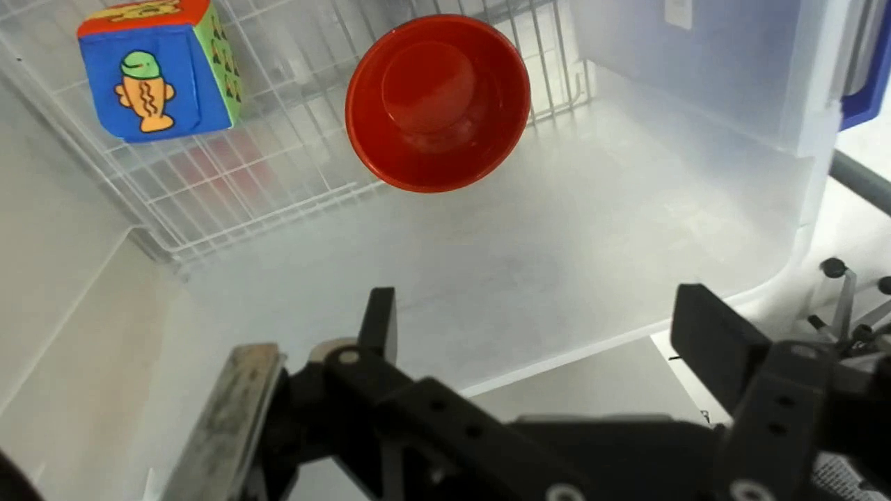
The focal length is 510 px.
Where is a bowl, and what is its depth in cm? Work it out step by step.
Position in the image: (438, 104)
Opposite edges: (351, 142), (524, 65)
Size in pixels = √((524 - 351)² + (142 - 65)²) = 189 px
Actual size ≈ 15.8 cm
Depth = focal length × actual size / size in pixels = 510 × 15.8 / 189 = 42.6 cm
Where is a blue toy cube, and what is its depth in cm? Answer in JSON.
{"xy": [149, 84], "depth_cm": 34.3}
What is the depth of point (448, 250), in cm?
45.6
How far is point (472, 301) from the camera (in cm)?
41.4
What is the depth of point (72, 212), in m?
0.428
